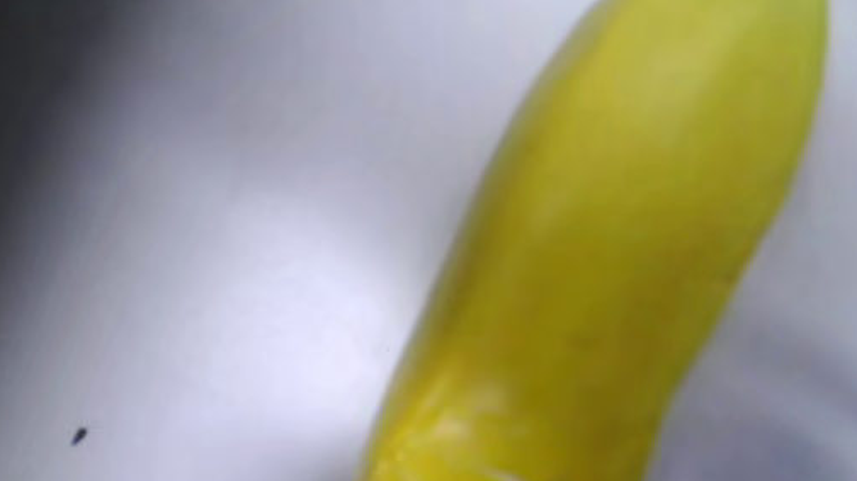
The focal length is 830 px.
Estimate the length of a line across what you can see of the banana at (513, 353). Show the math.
True span: about 3.5 cm
Endpoints: (424, 318), (664, 414)
Span in the image = sqrt((664 - 424)^2 + (414 - 318)^2) = 258 px
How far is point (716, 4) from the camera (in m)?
0.10
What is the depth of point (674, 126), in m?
0.10
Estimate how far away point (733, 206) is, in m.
0.10
